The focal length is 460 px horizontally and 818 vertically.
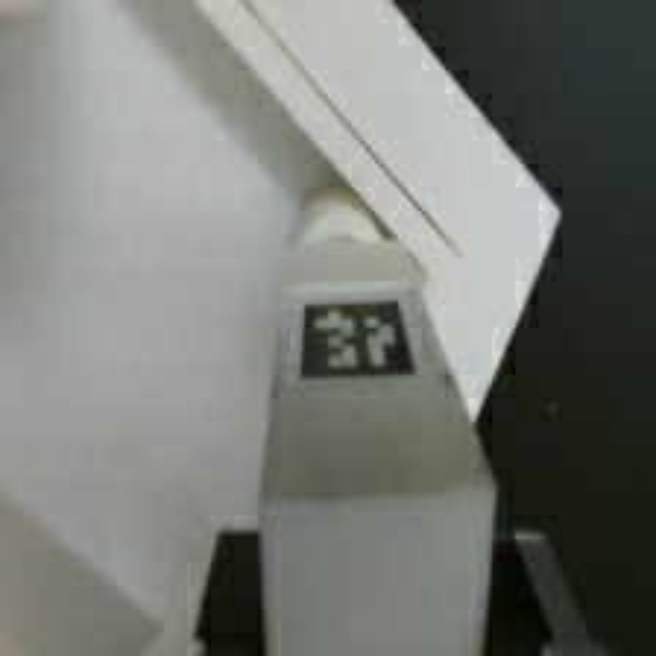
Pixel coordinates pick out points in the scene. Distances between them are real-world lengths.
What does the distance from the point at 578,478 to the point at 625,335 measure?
35 millimetres

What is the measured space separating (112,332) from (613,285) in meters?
0.181

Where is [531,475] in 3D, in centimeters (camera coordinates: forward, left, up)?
(18.0, -7.7, -3.3)

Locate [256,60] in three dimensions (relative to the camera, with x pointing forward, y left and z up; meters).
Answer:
(0.125, 0.021, 0.040)

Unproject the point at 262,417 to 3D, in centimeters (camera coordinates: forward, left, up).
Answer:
(17.2, 2.6, -2.0)

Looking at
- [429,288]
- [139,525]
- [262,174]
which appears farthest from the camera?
[139,525]

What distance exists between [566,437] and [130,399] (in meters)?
0.164

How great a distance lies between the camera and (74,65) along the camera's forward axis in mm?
150

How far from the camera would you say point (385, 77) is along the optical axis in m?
0.126

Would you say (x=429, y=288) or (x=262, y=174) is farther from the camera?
(x=262, y=174)

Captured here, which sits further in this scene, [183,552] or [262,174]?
[183,552]

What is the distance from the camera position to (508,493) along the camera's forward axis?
18.1 centimetres

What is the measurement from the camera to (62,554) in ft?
0.589

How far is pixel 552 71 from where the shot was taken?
15.5cm

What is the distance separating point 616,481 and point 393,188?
0.120 m

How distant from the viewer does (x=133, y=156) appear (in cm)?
15.6

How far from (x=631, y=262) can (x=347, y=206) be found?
0.106 meters

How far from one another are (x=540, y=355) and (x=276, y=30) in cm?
11.5

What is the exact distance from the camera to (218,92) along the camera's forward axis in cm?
15.3

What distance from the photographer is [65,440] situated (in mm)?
172

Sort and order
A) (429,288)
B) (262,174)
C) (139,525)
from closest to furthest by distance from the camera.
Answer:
(429,288), (262,174), (139,525)

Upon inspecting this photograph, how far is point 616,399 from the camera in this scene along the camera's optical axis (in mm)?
176

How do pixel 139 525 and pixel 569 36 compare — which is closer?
pixel 569 36
